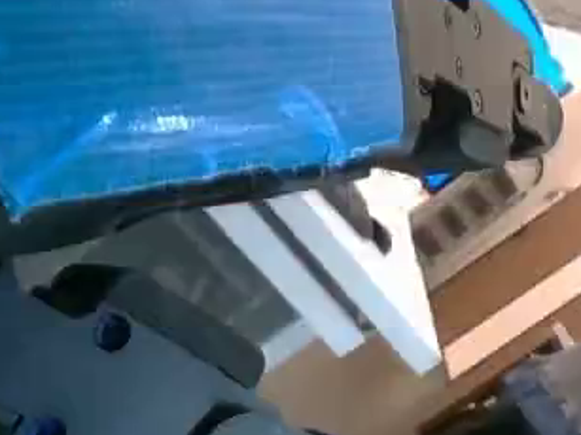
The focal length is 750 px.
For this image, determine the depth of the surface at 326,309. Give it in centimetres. 119.7 cm
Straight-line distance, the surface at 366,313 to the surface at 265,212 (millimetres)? 226 mm
